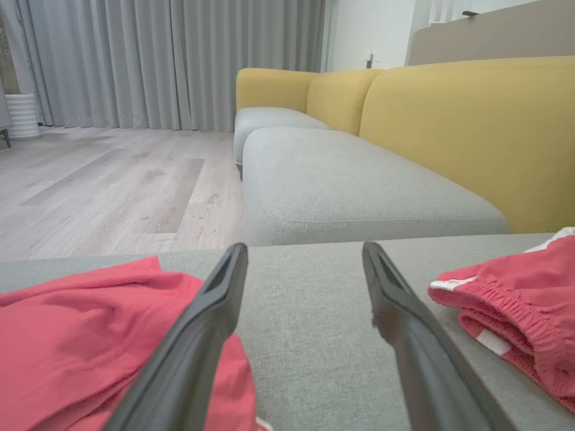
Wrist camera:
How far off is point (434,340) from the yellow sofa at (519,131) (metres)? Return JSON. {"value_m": 0.795}
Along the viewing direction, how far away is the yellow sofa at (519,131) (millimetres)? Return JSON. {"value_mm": 641}
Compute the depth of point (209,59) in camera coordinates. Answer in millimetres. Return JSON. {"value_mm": 3185}
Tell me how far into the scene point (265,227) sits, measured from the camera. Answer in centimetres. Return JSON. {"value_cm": 55.5}
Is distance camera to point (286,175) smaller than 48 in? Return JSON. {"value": true}
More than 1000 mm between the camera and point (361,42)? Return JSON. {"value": true}
